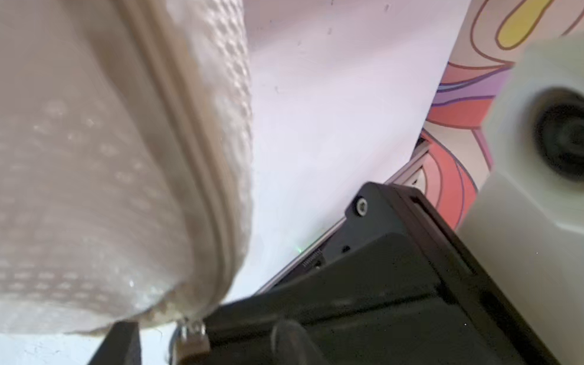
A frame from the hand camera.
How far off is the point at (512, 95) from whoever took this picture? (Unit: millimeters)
106 mm, roughly.
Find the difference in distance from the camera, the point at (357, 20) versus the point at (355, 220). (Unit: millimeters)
by 124 mm
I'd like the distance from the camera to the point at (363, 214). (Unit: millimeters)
About 173 mm.
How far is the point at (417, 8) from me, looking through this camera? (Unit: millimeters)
It's 378 mm away.
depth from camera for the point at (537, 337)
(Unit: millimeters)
I'd say 143 mm.
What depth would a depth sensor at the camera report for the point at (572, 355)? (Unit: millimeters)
About 136 mm from the camera.
